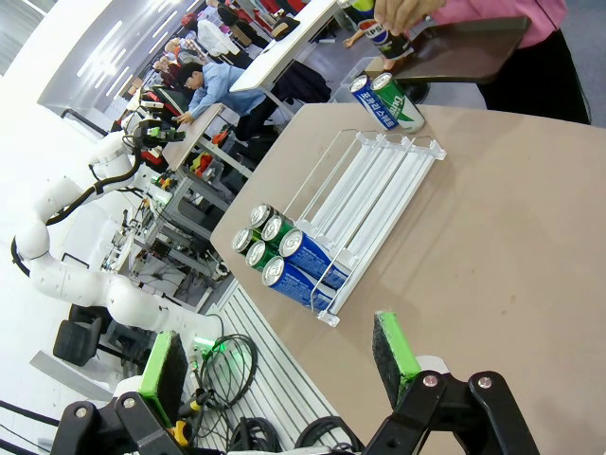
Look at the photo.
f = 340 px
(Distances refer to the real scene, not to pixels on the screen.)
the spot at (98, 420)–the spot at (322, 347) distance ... 1.7ft
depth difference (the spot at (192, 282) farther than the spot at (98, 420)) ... 10.5ft
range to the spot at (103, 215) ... 8.6ft
